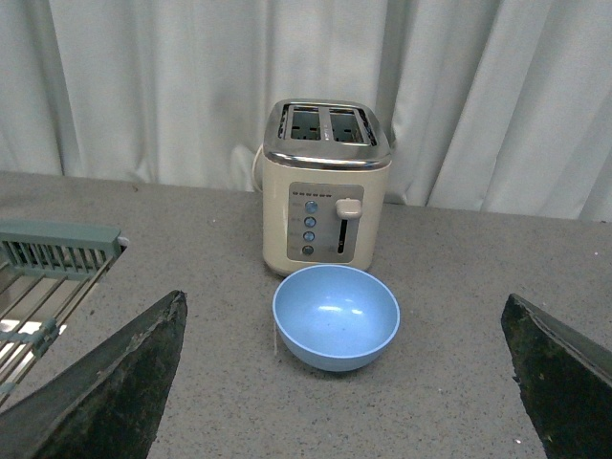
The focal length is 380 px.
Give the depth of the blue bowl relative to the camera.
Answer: 46.0 cm
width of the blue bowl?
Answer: 13.1 cm
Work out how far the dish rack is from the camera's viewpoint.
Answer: 59.6 cm
